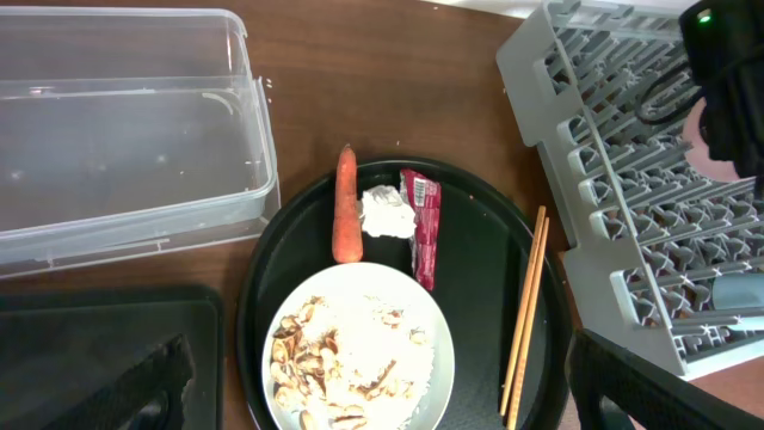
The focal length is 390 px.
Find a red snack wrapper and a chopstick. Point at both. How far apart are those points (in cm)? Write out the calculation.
Red snack wrapper: pixel (420, 190), depth ≈ 45.2 cm
Chopstick: pixel (521, 341), depth ≈ 42.5 cm
Offset in the image plane ≈ 19.9 cm
Depth offset = 45.2 − 42.5 = 2.7 cm
Distance = √(offset in the image plane² + depth offset²) = √(19.9² + 2.7²) = 20.1 cm
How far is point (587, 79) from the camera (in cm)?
57.3
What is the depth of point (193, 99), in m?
0.425
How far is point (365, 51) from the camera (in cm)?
51.7
